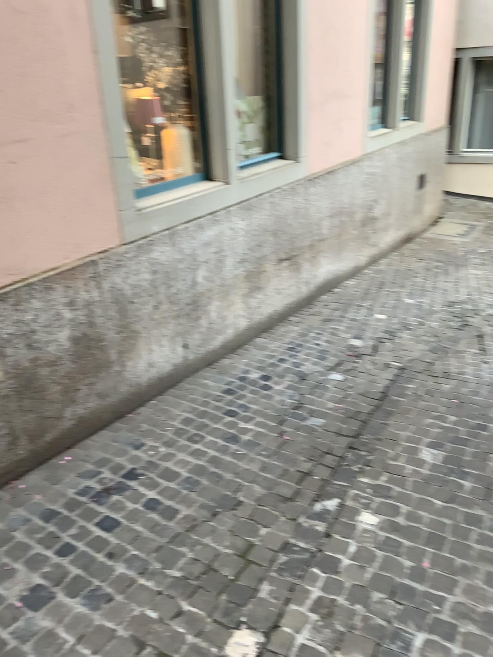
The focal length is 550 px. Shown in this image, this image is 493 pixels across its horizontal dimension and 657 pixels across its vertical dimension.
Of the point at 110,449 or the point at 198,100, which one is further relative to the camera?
the point at 198,100

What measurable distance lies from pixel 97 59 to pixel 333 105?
269cm

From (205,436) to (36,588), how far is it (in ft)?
3.92

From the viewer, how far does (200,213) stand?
3414mm

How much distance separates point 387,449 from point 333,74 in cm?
326

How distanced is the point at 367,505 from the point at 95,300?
1.64 meters

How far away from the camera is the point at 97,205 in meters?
2.71

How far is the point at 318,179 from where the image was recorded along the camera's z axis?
4684 millimetres

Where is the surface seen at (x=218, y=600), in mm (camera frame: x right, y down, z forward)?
(-97, 994, 1951)

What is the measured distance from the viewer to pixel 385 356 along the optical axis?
4074 mm

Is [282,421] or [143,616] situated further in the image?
[282,421]

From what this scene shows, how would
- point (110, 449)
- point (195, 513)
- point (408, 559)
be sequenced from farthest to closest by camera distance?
point (110, 449) → point (195, 513) → point (408, 559)

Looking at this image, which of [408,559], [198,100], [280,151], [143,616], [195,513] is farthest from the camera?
[280,151]

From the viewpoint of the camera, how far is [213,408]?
329cm

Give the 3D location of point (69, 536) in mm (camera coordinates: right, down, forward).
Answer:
(-714, 873, 2225)

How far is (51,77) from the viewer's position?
2.36 metres

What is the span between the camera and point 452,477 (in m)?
2.63

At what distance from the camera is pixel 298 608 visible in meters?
1.92

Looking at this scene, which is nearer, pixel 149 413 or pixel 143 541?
pixel 143 541

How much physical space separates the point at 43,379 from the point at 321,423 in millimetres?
1529

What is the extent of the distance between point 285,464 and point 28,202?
1.73 metres

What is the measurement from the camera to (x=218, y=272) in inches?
144

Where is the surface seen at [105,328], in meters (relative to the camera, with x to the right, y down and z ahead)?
(-0.73, 0.04, 2.86)
